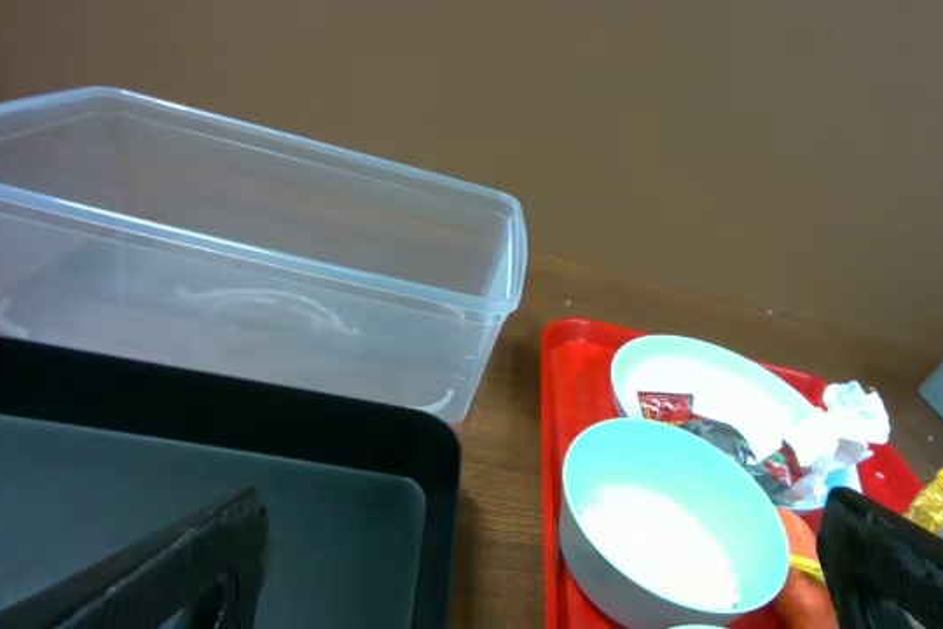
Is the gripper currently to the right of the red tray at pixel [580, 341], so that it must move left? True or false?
false
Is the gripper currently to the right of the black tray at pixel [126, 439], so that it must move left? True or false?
true
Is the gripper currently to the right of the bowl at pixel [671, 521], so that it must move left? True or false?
false
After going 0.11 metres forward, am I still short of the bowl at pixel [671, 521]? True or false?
true
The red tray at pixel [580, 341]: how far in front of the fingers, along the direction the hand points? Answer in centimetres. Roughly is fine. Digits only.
35
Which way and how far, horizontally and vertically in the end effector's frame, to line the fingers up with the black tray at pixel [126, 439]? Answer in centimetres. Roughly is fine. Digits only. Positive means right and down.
[-21, 10]
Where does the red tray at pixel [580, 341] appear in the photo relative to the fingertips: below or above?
above
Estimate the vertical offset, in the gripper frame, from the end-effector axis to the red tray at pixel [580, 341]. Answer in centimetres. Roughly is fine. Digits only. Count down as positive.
16
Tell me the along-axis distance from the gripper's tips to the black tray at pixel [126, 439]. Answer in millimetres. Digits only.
149
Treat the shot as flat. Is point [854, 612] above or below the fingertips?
below
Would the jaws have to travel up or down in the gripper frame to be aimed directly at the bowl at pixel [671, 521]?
down
